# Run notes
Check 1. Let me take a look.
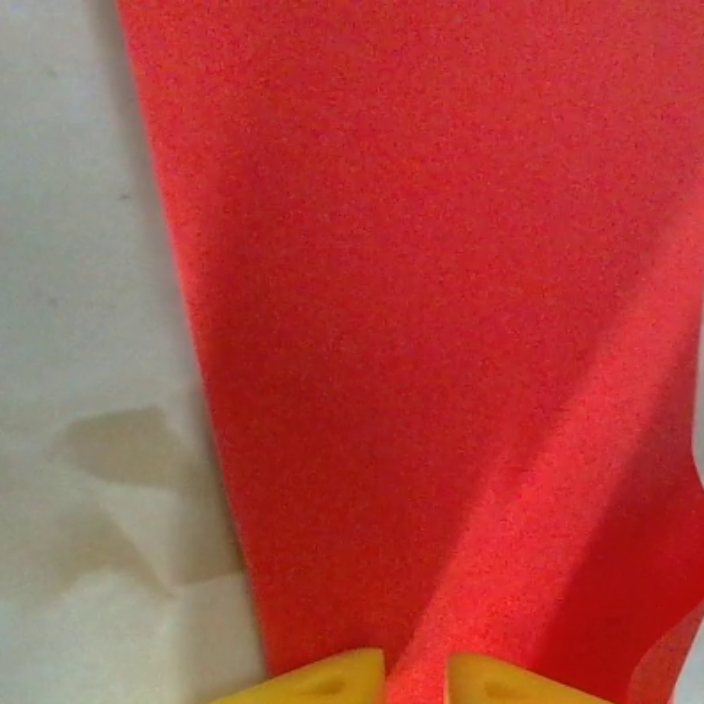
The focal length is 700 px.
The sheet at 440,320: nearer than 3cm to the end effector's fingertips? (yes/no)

No.

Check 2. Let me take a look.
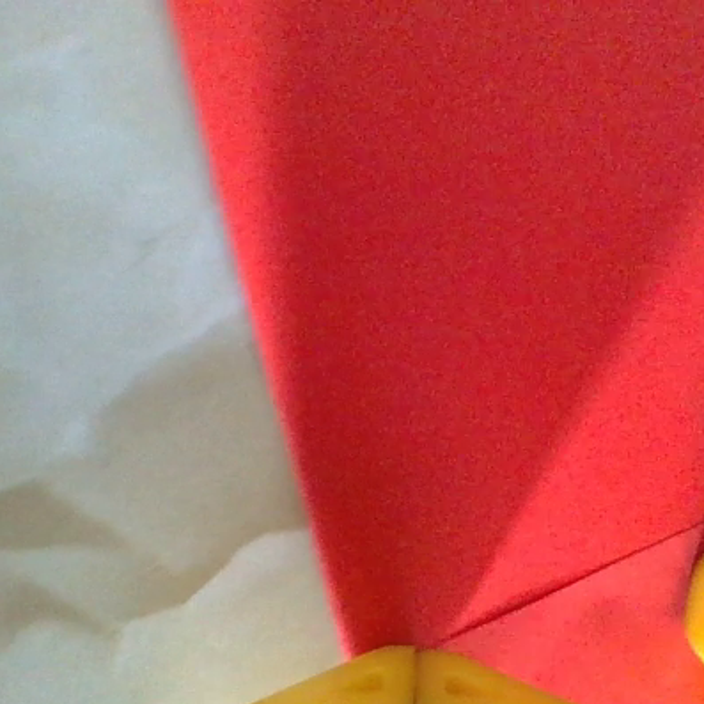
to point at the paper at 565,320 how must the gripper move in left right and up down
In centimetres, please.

It needs 1.9cm right and 4.6cm up.

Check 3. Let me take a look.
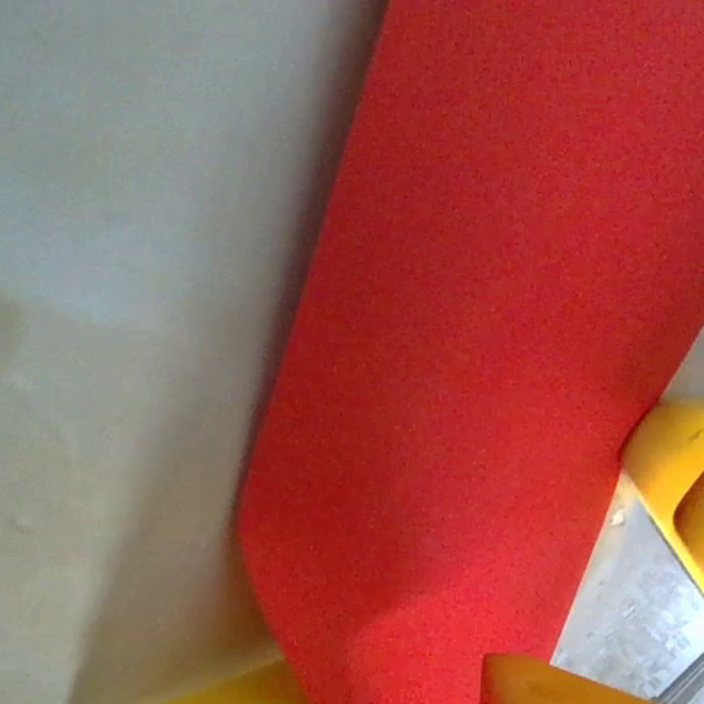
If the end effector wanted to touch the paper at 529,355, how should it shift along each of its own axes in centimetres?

1.5cm right, 4.1cm up and 1.7cm forward in the gripper frame.

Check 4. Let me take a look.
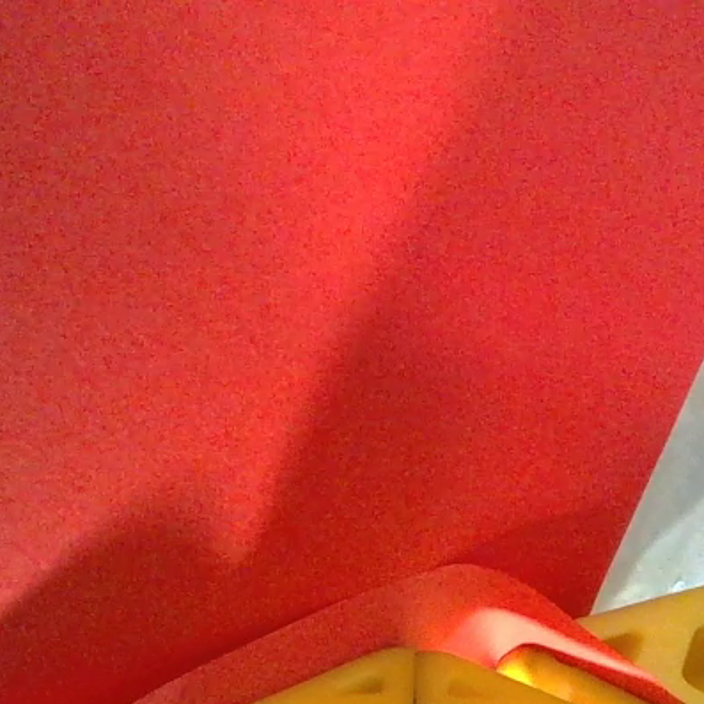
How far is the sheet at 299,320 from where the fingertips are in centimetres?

The sheet at 299,320 is 5.6cm away.

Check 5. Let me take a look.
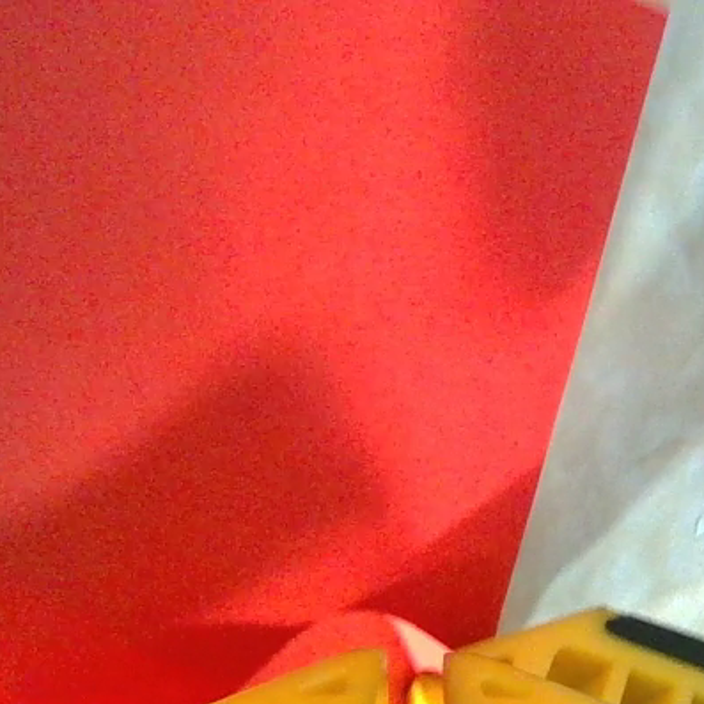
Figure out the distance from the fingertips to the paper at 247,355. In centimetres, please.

The gap is 4.9cm.

